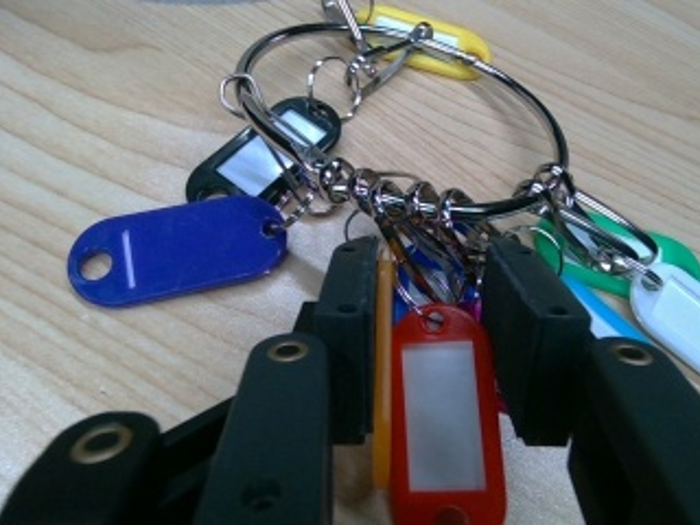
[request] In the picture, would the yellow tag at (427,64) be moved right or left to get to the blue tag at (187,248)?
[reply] left
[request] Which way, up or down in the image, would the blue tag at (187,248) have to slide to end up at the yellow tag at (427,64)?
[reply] up
